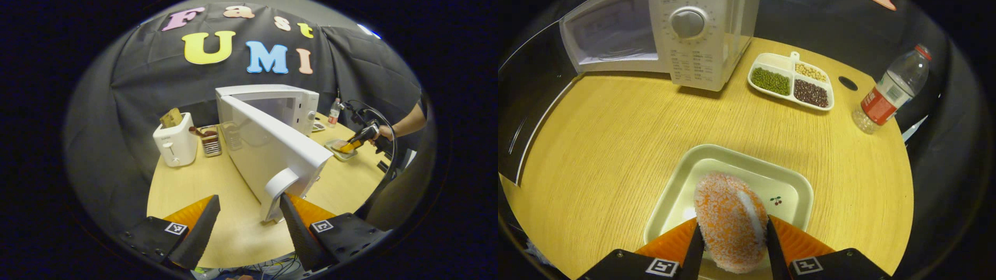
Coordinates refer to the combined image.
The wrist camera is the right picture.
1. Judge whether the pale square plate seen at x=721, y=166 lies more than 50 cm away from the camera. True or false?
false
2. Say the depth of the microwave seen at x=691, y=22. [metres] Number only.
0.128
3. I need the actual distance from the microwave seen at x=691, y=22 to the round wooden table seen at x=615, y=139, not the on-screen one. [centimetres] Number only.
19.3
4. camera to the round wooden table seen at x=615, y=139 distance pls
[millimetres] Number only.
182
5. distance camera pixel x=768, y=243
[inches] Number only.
4.2
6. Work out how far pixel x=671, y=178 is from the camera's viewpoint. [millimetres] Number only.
161
